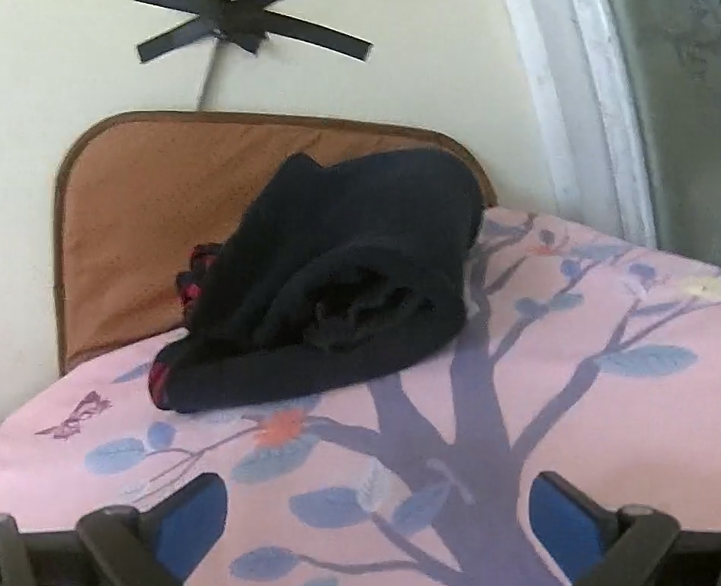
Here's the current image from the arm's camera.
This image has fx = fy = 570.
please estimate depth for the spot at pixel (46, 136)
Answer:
About 44.5cm
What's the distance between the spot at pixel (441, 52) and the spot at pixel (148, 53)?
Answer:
About 30.4cm
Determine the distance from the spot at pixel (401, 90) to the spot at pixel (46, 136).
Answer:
About 35.3cm
